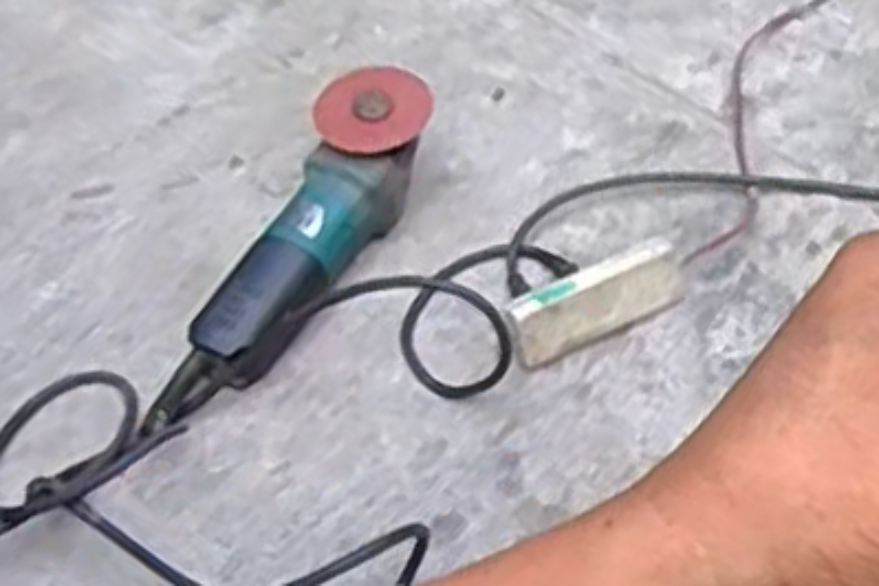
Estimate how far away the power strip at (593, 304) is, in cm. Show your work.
Edges: (511, 340), (681, 267)
Actual span: about 13.2 cm
Span in pixels = sqrt((681 - 511)^2 + (340 - 267)^2) = 185 px
Focal length: about 1340 px
Depth = focal length * actual span / span in pixels = 1340 * 13.2 / 185 = 95.6 cm
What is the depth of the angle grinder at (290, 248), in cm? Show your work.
Edges: (365, 67), (159, 430)
Actual span: about 30.2 cm
Span in pixels = sqrt((365 - 159)^2 + (430 - 67)^2) = 417 px
Depth = focal length * actual span / span in pixels = 1340 * 30.2 / 417 = 97.0 cm
